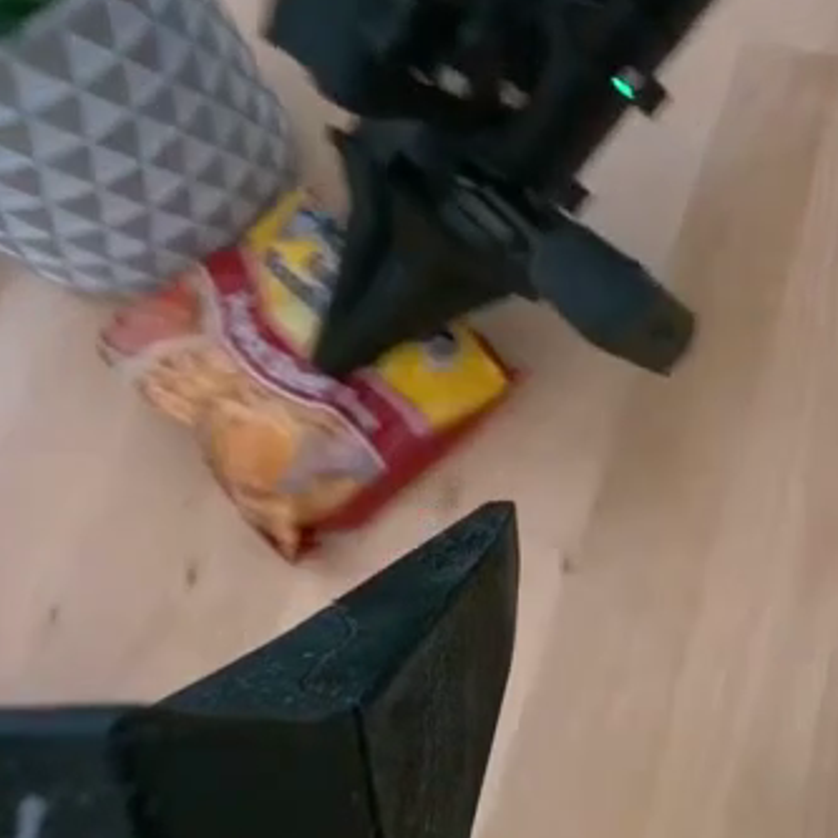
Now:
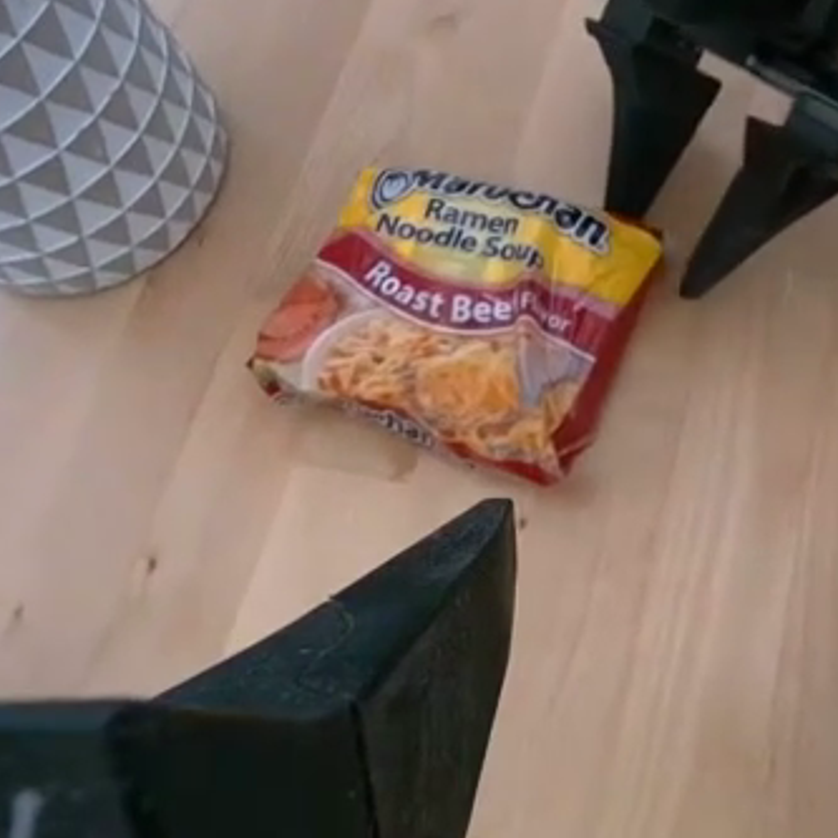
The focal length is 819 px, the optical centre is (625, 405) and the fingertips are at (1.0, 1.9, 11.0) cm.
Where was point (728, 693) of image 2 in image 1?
[767, 744]
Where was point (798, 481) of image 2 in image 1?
out of view
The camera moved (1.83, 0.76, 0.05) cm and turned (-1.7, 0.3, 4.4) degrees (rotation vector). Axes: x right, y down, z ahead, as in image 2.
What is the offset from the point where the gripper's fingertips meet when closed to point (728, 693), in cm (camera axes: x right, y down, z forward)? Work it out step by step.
Match in image 1: (767, 744)
Lens distortion: small
With the camera's turn undone = (767, 744) rotated by (1.7, -0.3, -4.4) degrees = (785, 704)
Parallax in x = 785 - 728 = 57 px
Pixels from centre = 785 - 625 = 160 px
Depth = (focal length * move right - pixels from centre * move ahead) / parallax = (819 * 1.83 - 160 * 0.05) / 57 = (1498.77 - 8) / 57 = 1490.77 / 57 = 26.2 cm
Right of the camera = (x - centre x) * depth / focal length = (728 - 625) * 26.2 / 819 = 3.3 cm
Down from the camera = (y - centre y) * depth / focal length = (693 - 405) * 26.2 / 819 = 9.2 cm
Offset = (right, down, depth) - fingertips = (3.3, 9.2, 26.2) - (1.0, 1.9, 11.0) = (2.3, 7.3, 15.2) cm
Between the fingers? no
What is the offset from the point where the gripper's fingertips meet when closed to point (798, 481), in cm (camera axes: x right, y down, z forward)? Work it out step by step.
Match in image 1: out of view, so can't triangulate
Depth: about 28.6 cm
Right of the camera = (x - centre x) * depth / focal length = (798 - 625) * 28.6 / 819 = 6.0 cm
Down from the camera = (y - centre y) * depth / focal length = (481 - 405) * 28.6 / 819 = 2.7 cm
Offset = (right, down, depth) - fingertips = (6.0, 2.7, 28.6) - (1.0, 1.9, 11.0) = (5.0, 0.8, 17.6) cm
Between the fingers? no
